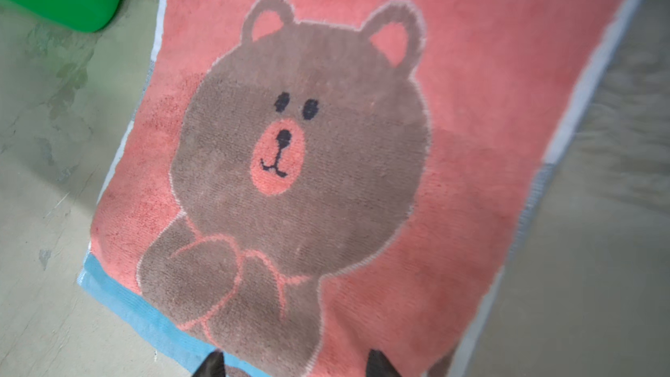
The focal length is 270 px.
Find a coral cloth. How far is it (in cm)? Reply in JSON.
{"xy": [349, 116], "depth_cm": 14.9}
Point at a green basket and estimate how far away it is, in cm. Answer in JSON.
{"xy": [78, 2], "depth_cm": 20.9}
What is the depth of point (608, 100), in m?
0.117
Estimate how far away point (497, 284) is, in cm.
12.5
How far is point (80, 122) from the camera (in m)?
0.241
